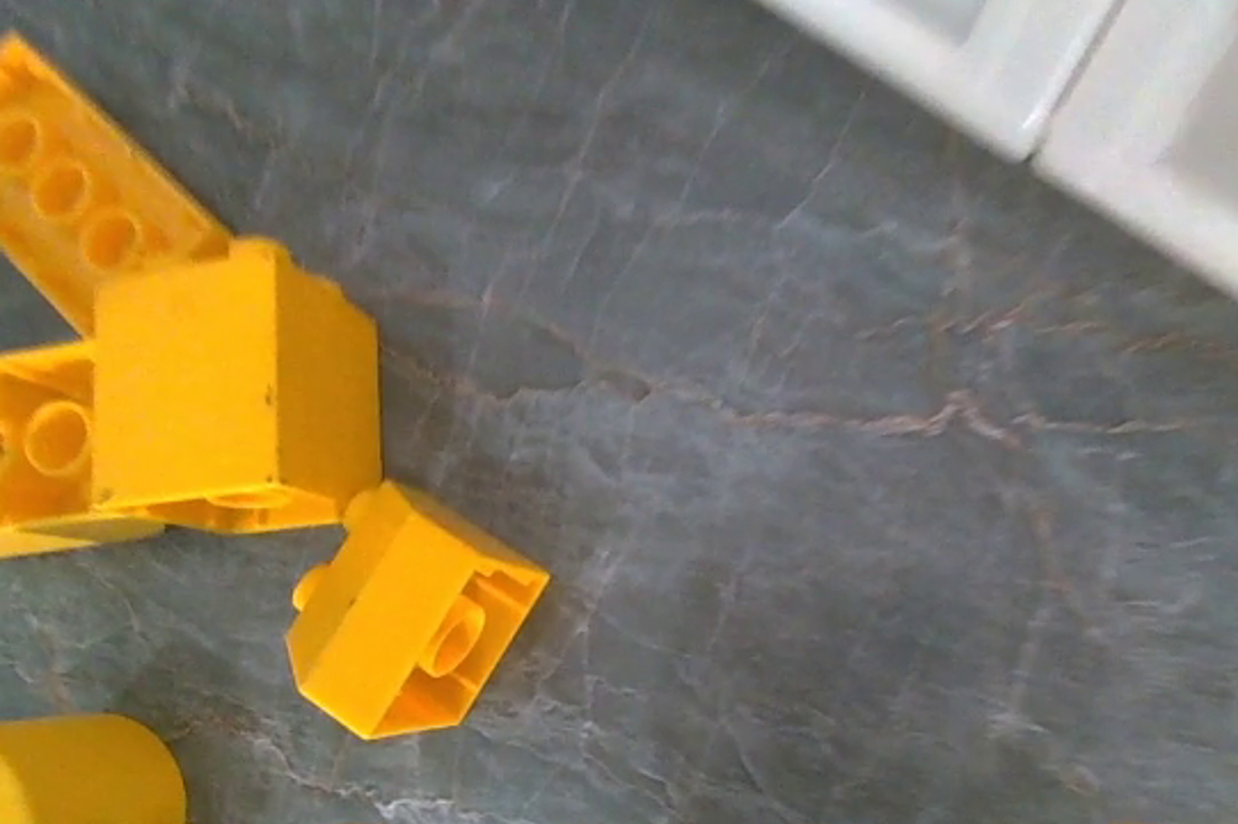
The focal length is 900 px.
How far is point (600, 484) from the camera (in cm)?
16.1
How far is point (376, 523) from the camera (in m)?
0.14
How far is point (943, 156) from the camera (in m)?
0.16
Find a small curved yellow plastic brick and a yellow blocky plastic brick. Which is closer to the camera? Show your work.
Small curved yellow plastic brick: pixel (49, 513), depth ≈ 15.2 cm
Yellow blocky plastic brick: pixel (403, 628), depth ≈ 12.9 cm
Compare the depths: 12.9 < 15.2
Closer: yellow blocky plastic brick
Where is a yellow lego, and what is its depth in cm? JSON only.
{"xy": [94, 211], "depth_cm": 16.9}
